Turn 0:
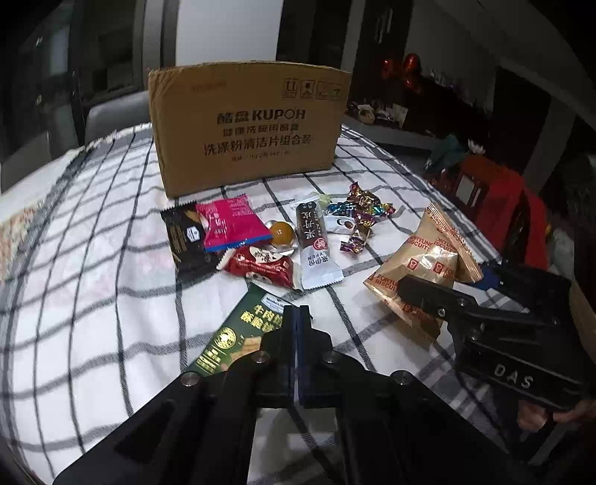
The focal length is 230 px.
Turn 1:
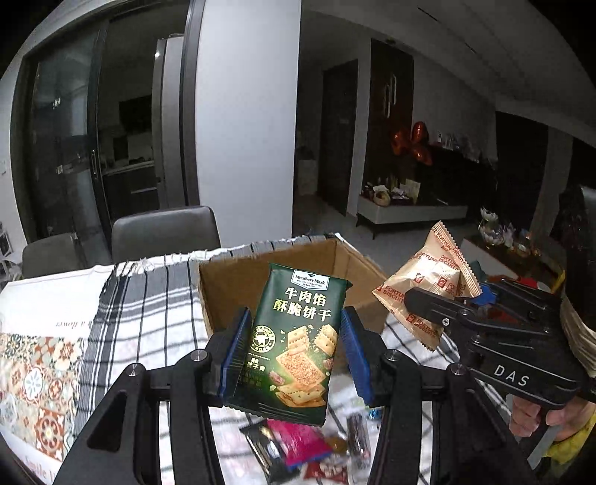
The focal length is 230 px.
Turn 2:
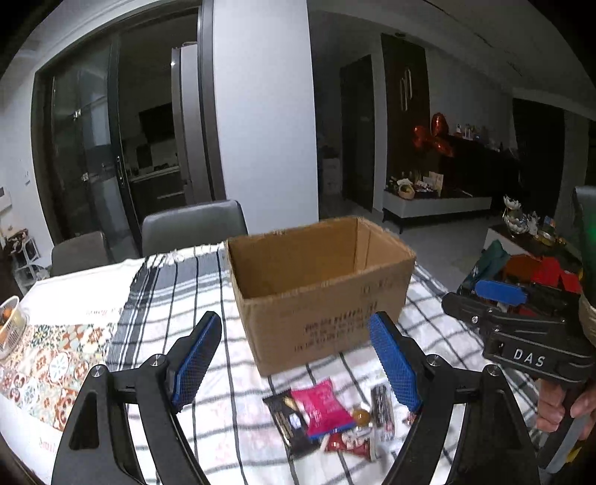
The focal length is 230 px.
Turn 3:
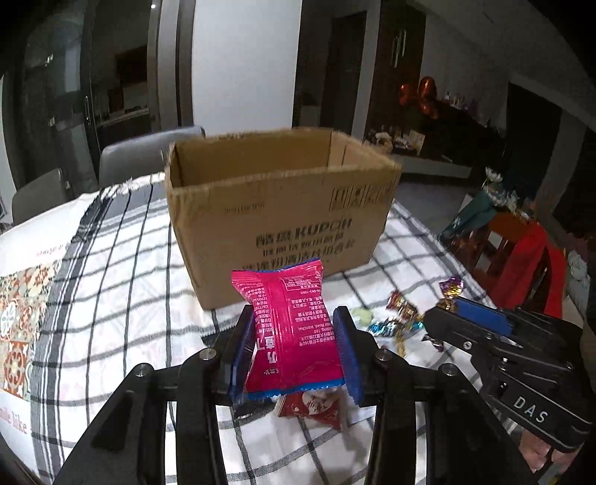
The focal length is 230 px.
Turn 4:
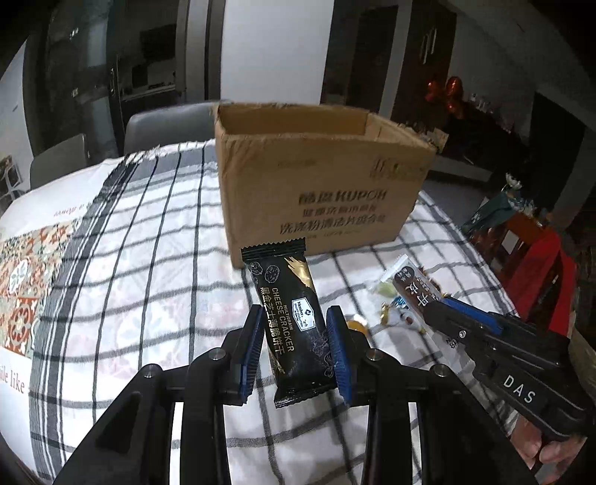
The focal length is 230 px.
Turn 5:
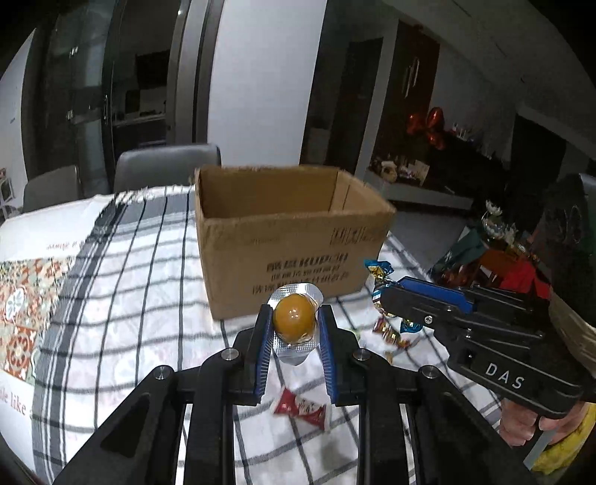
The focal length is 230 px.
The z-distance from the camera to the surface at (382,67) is 182.1 centimeters.
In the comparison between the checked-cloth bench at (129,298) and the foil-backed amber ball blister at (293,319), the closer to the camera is the foil-backed amber ball blister.
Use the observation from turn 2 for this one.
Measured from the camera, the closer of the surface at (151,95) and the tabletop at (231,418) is the tabletop at (231,418).
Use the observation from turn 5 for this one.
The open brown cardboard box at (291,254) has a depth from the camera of 24.5 centimeters.
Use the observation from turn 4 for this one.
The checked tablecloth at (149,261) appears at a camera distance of 25.0 centimeters.
